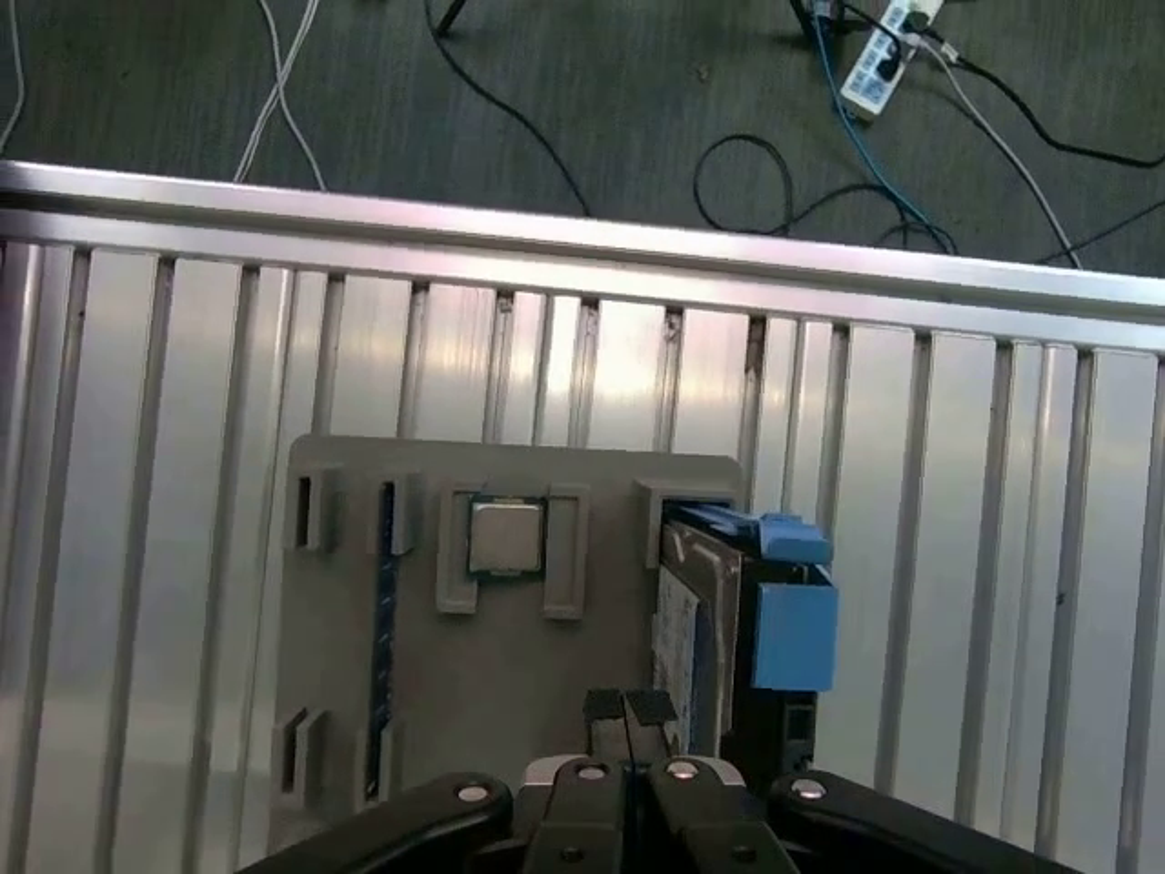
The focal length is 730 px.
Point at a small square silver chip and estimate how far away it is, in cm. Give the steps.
Location: (505, 536)
Opposite edges: (504, 576), (507, 500)
Size in the image = sqrt((507 - 504)^2 + (576 - 500)^2) = 76 px
Real size ≈ 3.4 cm
Distance from the camera = focal length * real size / size in the image = 730 * 3.4 / 76 = 32.7 cm
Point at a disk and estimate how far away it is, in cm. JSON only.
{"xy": [701, 629], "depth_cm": 21.4}
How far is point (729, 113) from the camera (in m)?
1.19
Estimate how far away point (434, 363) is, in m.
0.34
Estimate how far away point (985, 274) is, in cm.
34.2
